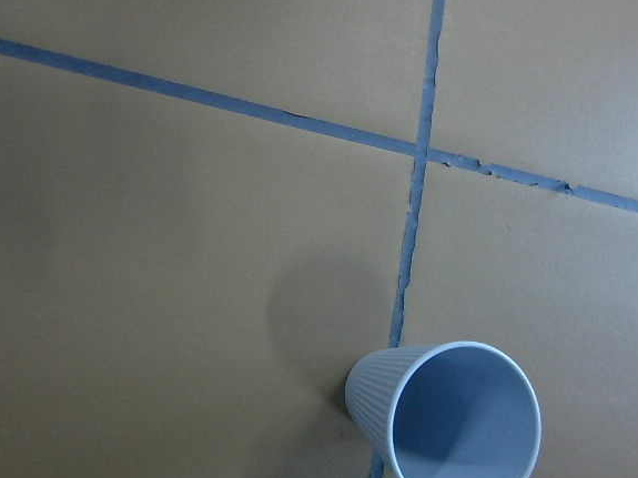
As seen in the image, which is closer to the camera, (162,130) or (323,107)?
(162,130)

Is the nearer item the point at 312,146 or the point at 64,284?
the point at 64,284

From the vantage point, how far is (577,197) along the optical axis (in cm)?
41.3

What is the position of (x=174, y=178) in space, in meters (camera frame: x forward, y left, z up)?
(0.335, 0.094, 0.040)

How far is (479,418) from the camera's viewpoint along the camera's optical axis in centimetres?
29.8

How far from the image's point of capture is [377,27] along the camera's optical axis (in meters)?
0.384

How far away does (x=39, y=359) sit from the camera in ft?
0.994

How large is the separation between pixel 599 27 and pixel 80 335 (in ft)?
1.539

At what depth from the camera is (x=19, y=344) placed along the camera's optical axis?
30.1 cm

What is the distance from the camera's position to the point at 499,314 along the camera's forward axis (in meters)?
0.384

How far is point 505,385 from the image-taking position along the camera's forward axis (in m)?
0.274

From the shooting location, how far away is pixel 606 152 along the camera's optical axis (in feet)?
1.395

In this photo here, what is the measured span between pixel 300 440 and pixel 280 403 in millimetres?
28

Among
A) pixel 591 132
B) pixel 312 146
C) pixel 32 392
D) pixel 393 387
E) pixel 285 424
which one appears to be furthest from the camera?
pixel 591 132

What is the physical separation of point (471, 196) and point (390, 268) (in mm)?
86

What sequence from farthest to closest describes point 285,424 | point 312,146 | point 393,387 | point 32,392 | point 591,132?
point 591,132
point 312,146
point 285,424
point 32,392
point 393,387

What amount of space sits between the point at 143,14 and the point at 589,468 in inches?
17.97

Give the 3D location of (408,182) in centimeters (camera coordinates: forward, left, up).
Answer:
(37.7, -6.6, 4.1)

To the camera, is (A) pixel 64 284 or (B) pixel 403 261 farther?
(B) pixel 403 261

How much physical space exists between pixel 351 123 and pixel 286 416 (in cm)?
20.6

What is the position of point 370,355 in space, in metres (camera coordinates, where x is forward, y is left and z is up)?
(0.343, -0.034, -0.077)

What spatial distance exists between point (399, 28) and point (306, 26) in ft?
0.238

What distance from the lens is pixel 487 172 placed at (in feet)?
1.295
